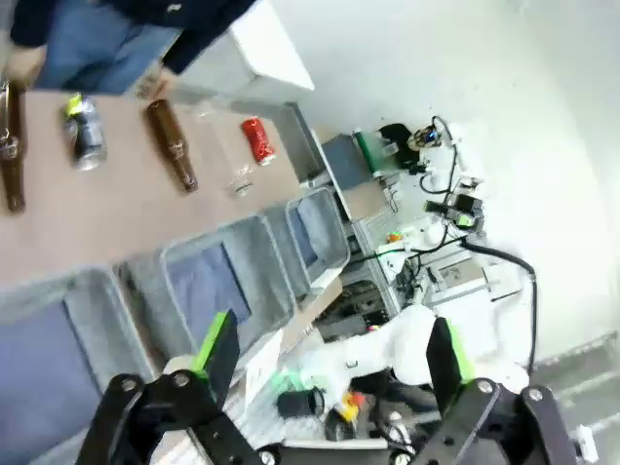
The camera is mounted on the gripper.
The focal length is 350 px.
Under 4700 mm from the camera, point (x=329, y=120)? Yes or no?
yes
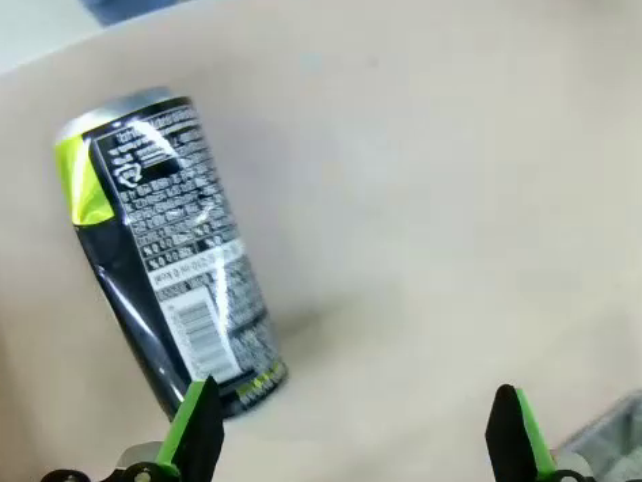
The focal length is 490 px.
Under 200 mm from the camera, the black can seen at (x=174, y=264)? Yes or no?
yes
